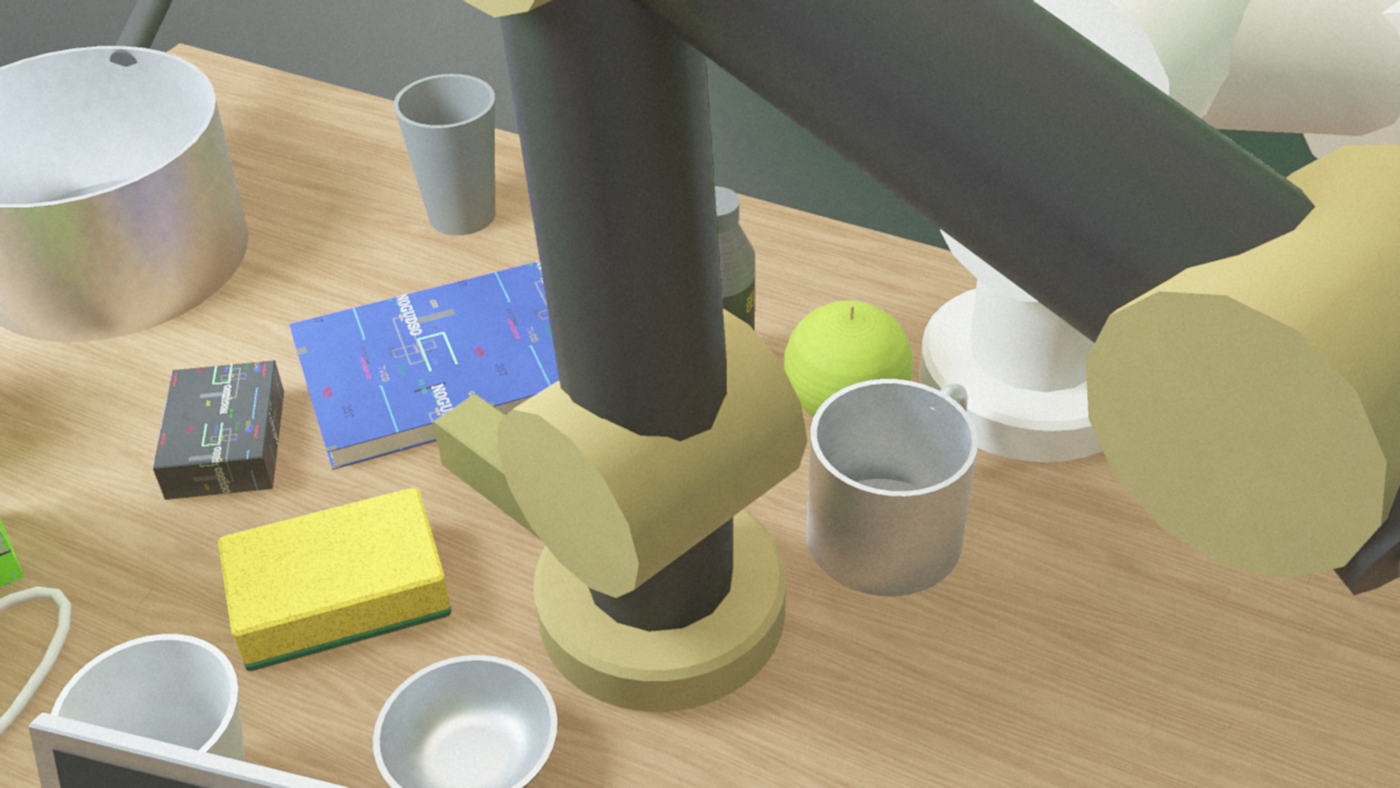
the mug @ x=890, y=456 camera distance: 88.3 cm.
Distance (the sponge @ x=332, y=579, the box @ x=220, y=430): 15.5 cm.
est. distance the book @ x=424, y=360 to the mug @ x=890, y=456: 31.1 cm.
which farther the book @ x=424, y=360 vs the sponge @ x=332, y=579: The book.
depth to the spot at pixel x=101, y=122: 111.2 cm.
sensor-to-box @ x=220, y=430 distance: 90.2 cm.
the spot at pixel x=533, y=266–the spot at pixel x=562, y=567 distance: 29.6 cm.
